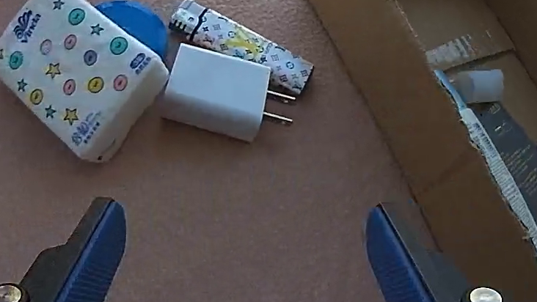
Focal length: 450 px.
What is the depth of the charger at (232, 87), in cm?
21.3
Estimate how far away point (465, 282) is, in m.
0.079
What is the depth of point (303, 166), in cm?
22.1
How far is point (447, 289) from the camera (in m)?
0.076
